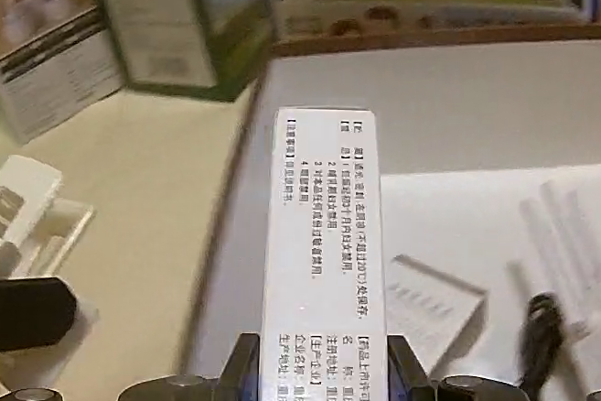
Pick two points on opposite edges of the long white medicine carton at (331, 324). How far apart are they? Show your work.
Real size ≈ 2.2 cm
Opposite edges: (262, 324), (385, 324)
Apparent size = 385 - 262 = 123 px
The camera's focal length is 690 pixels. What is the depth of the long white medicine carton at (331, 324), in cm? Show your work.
Distance = focal length × real size / apparent size = 690 × 2.2 / 123 = 12.3 cm
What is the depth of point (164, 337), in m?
0.424
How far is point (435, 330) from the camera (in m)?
0.352
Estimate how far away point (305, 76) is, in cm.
44.8
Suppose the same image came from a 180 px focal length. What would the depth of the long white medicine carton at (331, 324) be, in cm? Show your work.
Distance = focal length × real size / apparent size = 180 × 2.2 / 123 = 3.2 cm
